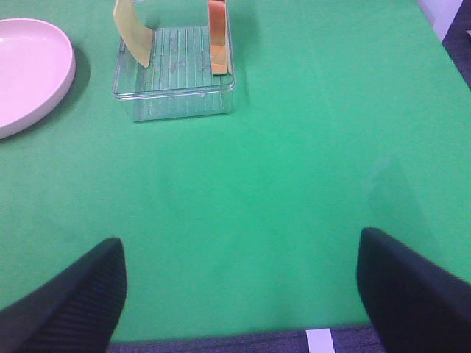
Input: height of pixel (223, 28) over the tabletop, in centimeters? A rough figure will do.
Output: 7cm
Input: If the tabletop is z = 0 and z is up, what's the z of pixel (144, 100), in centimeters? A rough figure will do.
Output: 4cm
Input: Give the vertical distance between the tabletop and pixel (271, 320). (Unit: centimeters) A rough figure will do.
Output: 0cm
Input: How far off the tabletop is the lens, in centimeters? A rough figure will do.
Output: 33cm
